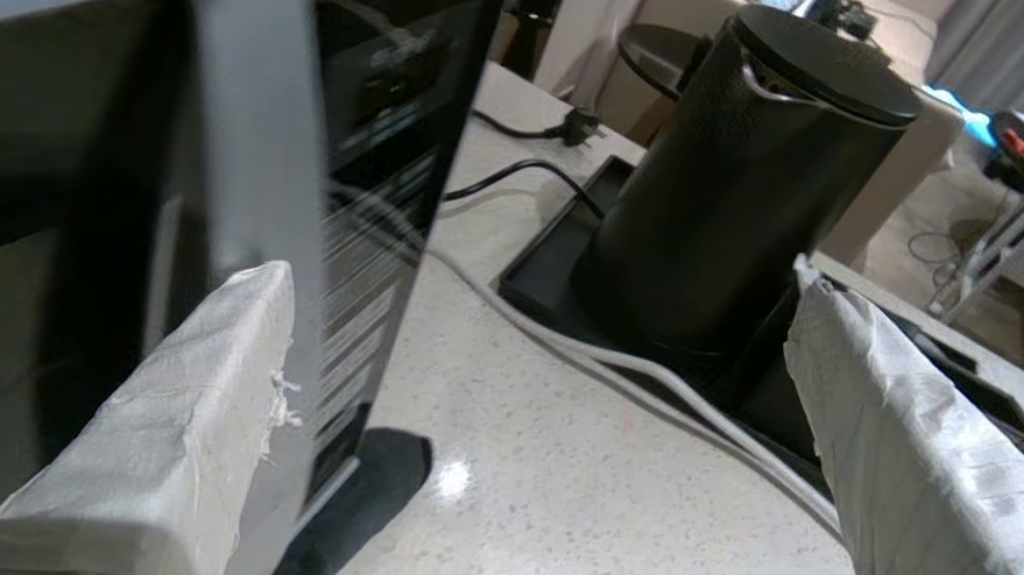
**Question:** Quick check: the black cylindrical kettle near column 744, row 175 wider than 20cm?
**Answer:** No

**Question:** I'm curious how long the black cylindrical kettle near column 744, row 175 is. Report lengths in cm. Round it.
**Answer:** 22cm

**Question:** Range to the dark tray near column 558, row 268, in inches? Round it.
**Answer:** 21in

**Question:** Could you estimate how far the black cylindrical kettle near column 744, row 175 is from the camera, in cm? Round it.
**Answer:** 42cm

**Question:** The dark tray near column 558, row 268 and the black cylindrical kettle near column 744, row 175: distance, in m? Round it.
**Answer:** 0.15m

